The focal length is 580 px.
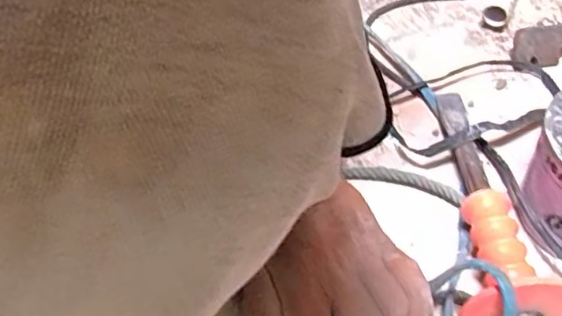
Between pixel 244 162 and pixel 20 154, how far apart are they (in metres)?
0.037

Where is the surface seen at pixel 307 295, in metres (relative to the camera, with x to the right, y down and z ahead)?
(0.017, 0.081, 0.353)

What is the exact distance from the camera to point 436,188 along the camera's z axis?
0.437 m

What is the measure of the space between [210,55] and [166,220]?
0.104 feet

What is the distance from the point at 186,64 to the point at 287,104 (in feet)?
0.068

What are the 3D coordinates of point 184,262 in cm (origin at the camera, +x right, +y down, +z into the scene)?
(-1.9, 2.0, 12.1)

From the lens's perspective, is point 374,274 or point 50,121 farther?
point 374,274

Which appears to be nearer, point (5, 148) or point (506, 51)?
point (5, 148)

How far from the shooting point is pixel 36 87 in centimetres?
9.5

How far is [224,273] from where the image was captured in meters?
0.127

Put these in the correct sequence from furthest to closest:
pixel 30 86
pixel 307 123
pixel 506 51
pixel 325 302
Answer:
pixel 506 51 → pixel 325 302 → pixel 307 123 → pixel 30 86

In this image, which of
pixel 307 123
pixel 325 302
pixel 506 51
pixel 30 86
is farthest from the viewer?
pixel 506 51

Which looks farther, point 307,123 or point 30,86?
point 307,123

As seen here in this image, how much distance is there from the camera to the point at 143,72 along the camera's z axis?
0.101 m

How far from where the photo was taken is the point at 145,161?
0.106 m

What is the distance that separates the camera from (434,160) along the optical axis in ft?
1.568

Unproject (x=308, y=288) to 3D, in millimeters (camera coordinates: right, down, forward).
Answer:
(17, 77, 354)

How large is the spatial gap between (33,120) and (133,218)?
2.5cm

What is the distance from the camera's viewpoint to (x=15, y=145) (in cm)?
9.8

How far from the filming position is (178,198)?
4.36 inches

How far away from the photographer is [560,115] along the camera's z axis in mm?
367

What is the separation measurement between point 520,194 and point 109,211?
1.191 feet
